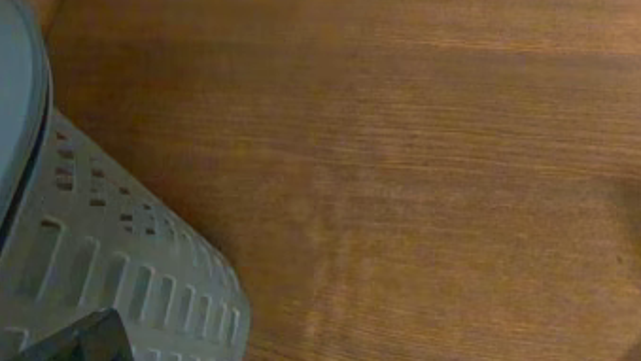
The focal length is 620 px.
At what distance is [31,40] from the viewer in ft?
0.680

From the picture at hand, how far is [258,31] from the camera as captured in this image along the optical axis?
55.8 cm

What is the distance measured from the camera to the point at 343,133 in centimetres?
49.2

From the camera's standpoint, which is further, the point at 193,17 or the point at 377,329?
the point at 193,17

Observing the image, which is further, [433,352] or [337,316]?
[337,316]

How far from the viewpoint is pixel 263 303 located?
46.4 cm

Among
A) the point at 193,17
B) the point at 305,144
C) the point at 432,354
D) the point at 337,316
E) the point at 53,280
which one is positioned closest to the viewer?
the point at 53,280

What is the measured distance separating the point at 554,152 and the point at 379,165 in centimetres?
13.3

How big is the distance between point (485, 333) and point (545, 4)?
0.873 feet

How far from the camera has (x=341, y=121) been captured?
497 mm

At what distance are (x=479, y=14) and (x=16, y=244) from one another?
397 millimetres

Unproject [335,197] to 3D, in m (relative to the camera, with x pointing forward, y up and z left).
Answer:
(0.475, -0.012, -0.013)

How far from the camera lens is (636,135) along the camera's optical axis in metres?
0.412

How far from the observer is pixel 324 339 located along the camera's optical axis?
0.439 m

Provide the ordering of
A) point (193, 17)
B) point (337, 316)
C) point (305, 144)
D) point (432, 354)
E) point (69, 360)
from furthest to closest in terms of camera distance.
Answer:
point (193, 17)
point (305, 144)
point (337, 316)
point (432, 354)
point (69, 360)

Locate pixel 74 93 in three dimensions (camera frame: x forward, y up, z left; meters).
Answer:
(0.599, 0.081, 0.218)

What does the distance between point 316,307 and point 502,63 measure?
232mm

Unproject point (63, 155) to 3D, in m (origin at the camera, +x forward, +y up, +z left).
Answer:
(0.256, 0.010, 0.096)

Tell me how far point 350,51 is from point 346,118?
0.063 meters

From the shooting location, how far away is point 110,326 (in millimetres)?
102

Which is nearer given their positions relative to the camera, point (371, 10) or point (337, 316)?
point (337, 316)

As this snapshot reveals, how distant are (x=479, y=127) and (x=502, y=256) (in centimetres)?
10.1

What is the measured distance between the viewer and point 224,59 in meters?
0.558
